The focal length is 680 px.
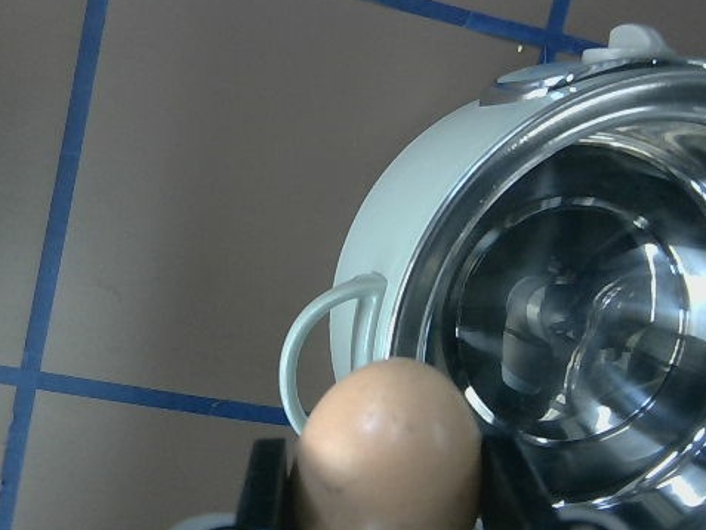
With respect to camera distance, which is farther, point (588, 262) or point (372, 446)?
point (588, 262)

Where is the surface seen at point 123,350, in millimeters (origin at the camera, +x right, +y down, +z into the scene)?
(-124, 46, 369)

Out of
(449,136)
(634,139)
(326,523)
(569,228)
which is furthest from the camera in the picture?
(569,228)

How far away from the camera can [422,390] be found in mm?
148

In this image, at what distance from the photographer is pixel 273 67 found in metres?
0.36

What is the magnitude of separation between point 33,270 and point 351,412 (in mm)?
271

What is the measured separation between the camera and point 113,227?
35.9cm

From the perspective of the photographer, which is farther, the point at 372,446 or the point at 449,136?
the point at 449,136

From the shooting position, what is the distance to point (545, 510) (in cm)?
12.4

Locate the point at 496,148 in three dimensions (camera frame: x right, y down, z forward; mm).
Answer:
(52, -42, 250)

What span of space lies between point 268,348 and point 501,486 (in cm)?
26.0

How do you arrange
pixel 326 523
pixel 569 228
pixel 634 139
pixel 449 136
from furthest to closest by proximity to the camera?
pixel 569 228 > pixel 634 139 > pixel 449 136 > pixel 326 523

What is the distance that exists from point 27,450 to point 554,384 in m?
0.29

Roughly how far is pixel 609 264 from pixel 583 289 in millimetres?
19

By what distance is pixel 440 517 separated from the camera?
13.9 centimetres

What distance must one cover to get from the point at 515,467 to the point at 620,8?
1.103 feet

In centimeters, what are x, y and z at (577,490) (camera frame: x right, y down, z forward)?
(11.9, 12.0, 37.4)

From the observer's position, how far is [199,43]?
0.35m

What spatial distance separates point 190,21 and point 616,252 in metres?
0.26

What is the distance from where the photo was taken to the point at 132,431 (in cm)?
37.7

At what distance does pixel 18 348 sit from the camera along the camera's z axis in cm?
36.0

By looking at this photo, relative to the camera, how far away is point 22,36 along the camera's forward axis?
33.7 cm

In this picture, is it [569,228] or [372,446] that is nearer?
[372,446]
